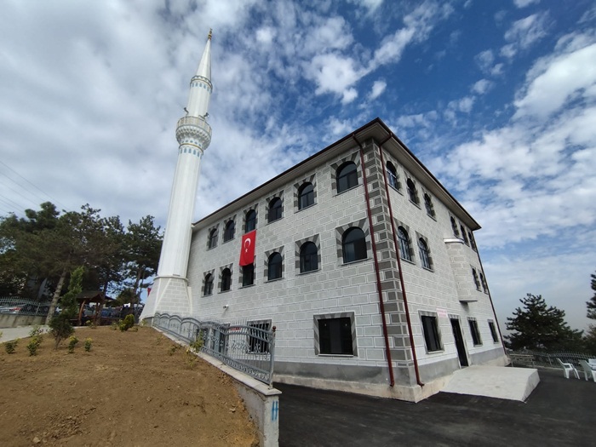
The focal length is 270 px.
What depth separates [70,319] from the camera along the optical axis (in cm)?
866

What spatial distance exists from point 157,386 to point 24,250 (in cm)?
2664

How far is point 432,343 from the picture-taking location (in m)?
10.7

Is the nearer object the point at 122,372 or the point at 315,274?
the point at 122,372

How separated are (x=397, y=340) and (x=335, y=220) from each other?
17.0ft

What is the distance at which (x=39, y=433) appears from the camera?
393 centimetres

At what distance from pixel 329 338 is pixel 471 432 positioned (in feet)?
17.6

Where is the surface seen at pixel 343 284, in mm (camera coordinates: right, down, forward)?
(1798, 2420, 10633)

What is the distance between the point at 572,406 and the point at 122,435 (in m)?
11.6

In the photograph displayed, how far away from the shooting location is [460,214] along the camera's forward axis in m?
19.3

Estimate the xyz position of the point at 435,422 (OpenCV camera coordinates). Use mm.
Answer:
(3356, 4863, 6574)

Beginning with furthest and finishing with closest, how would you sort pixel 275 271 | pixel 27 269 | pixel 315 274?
pixel 27 269 > pixel 275 271 > pixel 315 274

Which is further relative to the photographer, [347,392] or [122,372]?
[347,392]

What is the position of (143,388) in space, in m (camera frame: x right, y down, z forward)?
(-3.16, 3.38, 5.51)

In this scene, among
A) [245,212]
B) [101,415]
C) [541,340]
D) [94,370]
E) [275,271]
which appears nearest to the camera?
[101,415]

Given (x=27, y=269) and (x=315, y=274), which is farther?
(x=27, y=269)

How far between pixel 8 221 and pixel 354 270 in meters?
40.1

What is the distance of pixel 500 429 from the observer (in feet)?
20.2

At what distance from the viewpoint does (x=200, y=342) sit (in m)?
8.44

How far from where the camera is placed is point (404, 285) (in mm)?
9750

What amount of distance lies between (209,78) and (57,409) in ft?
91.1

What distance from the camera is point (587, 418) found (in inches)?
270

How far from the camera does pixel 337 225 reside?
456 inches
